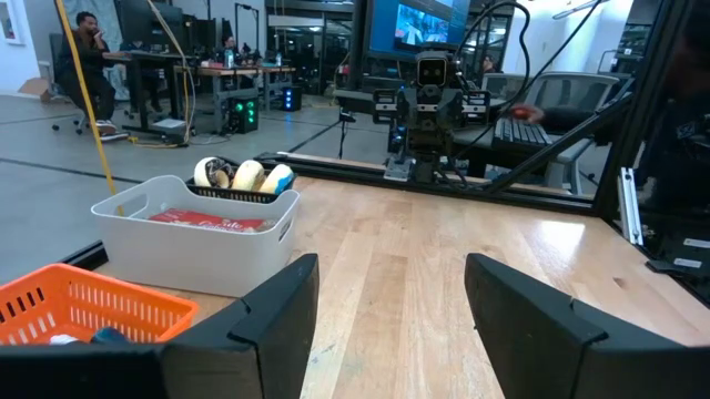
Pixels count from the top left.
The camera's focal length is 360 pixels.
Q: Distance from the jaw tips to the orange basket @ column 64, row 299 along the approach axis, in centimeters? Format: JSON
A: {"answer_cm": 16.6}
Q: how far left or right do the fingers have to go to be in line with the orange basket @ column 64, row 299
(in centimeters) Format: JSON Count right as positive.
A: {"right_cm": -26.8}
